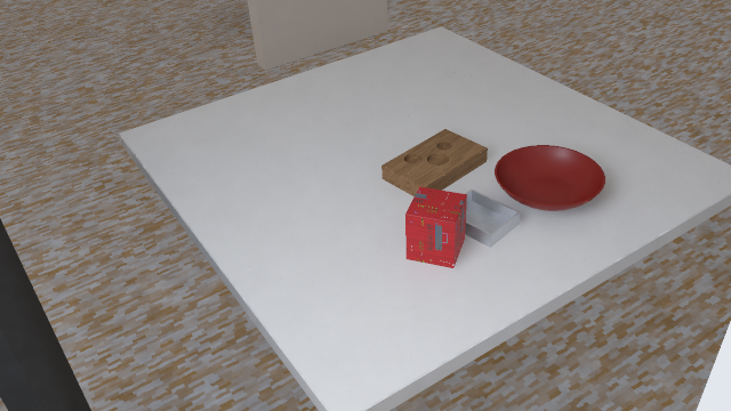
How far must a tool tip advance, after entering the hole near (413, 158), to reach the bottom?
1 cm
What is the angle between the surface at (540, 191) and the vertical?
90 deg
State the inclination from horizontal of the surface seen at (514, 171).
38 deg
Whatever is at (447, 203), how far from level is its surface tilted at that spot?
0 deg
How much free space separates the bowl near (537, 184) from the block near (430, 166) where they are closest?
4 cm
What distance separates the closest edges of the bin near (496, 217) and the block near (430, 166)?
5 cm
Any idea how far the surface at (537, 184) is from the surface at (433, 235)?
25 cm
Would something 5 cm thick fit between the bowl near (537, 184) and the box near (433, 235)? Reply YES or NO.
YES
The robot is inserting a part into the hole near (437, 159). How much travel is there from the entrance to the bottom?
1 cm
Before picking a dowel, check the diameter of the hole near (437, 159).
4 cm
